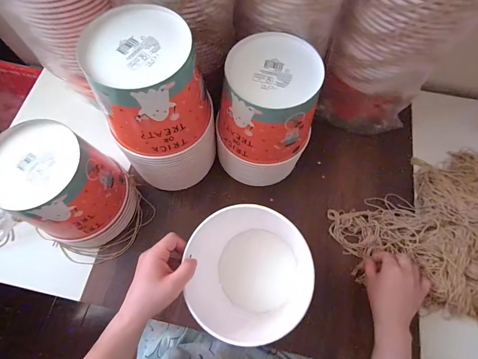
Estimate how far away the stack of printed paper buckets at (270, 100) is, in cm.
46.9
